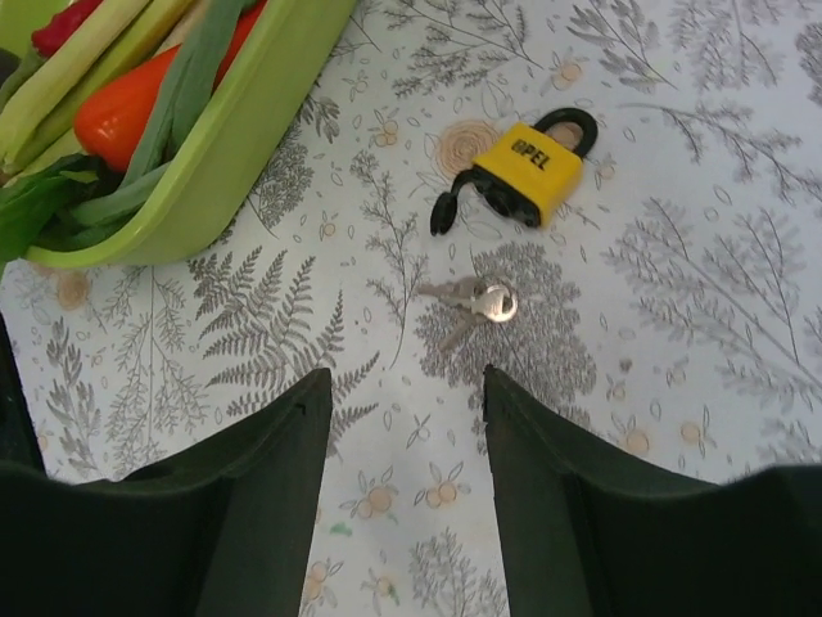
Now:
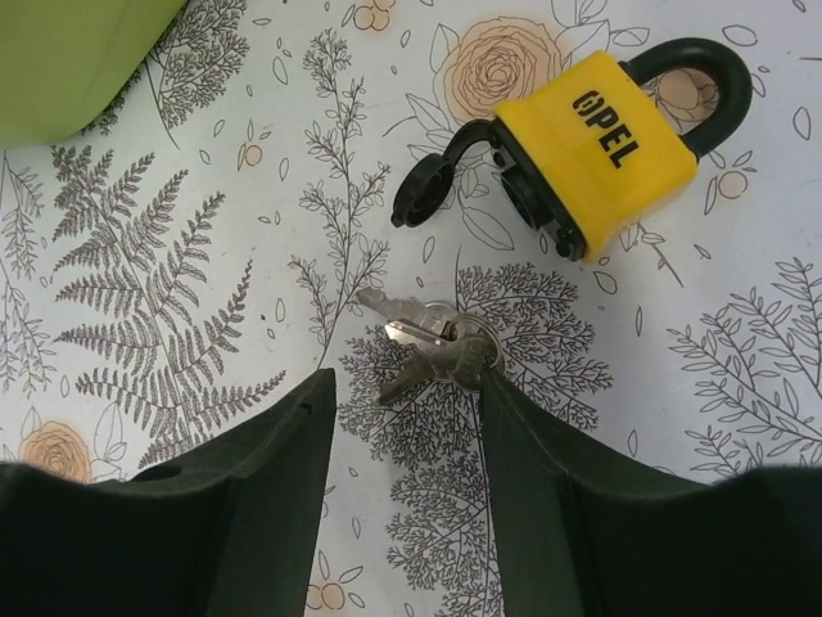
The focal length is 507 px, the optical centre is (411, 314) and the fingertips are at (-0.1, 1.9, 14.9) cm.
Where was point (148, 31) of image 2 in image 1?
[248, 179]
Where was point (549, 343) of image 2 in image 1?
[537, 282]
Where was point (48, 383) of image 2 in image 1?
[204, 418]
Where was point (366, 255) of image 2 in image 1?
[415, 265]
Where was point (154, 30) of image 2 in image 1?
[252, 177]
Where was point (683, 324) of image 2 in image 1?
[607, 248]
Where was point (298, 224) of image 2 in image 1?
[367, 260]
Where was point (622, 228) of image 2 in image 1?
[557, 207]
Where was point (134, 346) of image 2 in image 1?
[267, 370]
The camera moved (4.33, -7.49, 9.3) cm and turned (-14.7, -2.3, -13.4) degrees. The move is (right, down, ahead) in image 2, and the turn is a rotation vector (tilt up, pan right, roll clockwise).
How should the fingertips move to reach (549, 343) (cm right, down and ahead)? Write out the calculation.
Same point in image 1: (537, 282)
Lens distortion: small
Without the rotation = (537, 282) rotated by (14.7, 2.3, 13.4) degrees = (585, 181)
Disparity in y = 181 − 343 = -162 px
Pixels from centre = 181 − 314 = -133 px
Depth = (focal length × move down − pixels from centre × move ahead) ÷ disparity = (507 × (-7.49) − (-133) × 9.3) ÷ (-162) = (-3797.43 − (-1236.9)) ÷ (-162) = -2560.53 ÷ (-162) = 15.8 cm
Right of the camera = (x − centre x) × depth ÷ focal length = (549 − 411) × 15.8 ÷ 507 = 4.3 cm
Down from the camera = (y − centre y) × depth ÷ focal length = (343 − 314) × 15.8 ÷ 507 = 0.9 cm
Offset = (right, down, depth) − fingertips = (4.3, 0.9, 15.8) − (-0.1, 1.9, 14.9) = (4.4, -1.0, 0.9) cm
Between the fingers? maybe
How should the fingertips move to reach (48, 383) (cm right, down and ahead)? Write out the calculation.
Same point in image 1: (204, 418)
Lens distortion: small
Without the rotation = (204, 418) rotated by (14.7, 2.3, 13.4) degrees = (226, 240)
Disparity in x = 226 − 48 = 178 px
Pixels from centre = 226 − 411 = -185 px
Depth = (focal length × move right − pixels from centre × move ahead) ÷ disparity = (507 × 4.33 − (-185) × 9.3) ÷ 178 = (2195.31 − (-1720.5)) ÷ 178 = 3915.81 ÷ 178 = 22.0 cm
Right of the camera ≈ -16.0 cm
Down from the camera ≈ 3.1 cm
Offset = (right, down, depth) − fingertips = (-16.0, 3.1, 22.0) − (-0.1, 1.9, 14.9) = (-15.9, 1.2, 7.1) cm
Between the fingers? no
